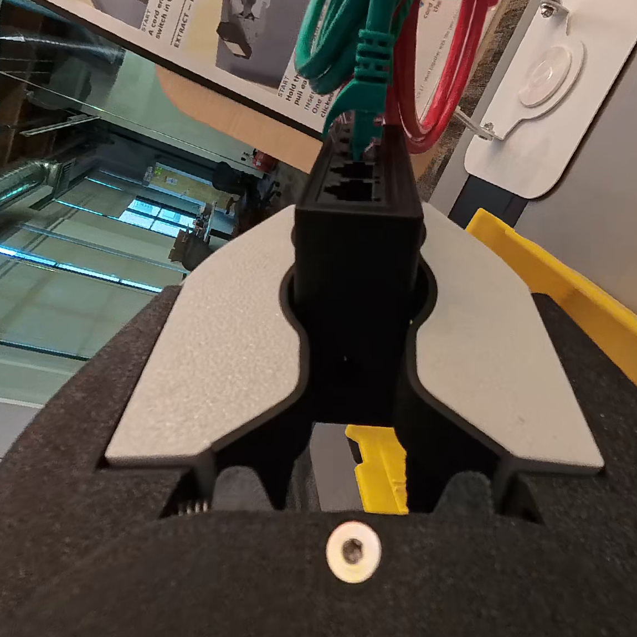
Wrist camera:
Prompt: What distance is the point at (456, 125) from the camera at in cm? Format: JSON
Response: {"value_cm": 187.1}

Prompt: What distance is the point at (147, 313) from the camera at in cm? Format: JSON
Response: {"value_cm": 9.1}

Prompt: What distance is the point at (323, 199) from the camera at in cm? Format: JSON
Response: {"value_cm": 8.4}

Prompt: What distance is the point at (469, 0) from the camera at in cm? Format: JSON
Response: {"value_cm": 13.1}

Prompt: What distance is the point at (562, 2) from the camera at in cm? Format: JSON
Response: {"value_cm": 37.0}

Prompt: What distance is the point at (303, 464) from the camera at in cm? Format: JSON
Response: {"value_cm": 301.5}

